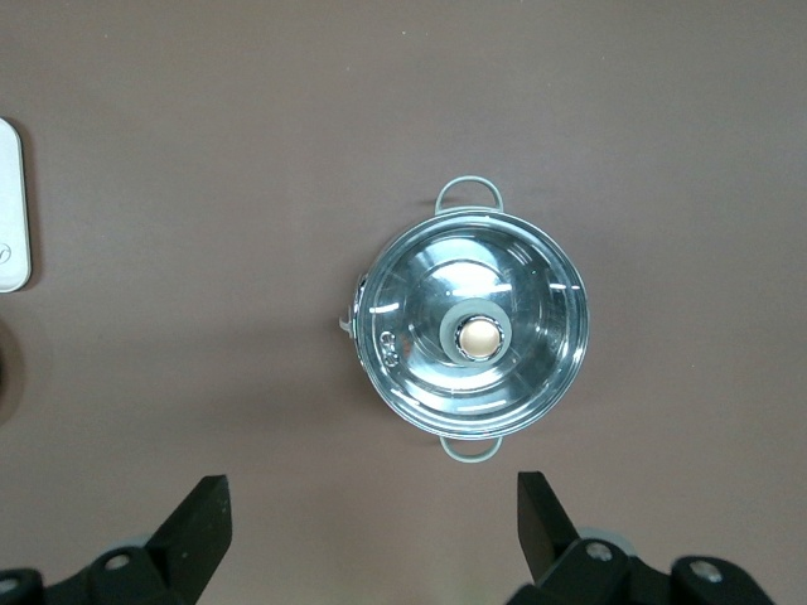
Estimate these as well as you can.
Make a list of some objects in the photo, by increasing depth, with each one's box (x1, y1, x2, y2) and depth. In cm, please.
silver pot with glass lid: [340, 176, 589, 463], 45.8 cm
white plastic device: [0, 118, 30, 294], 61.9 cm

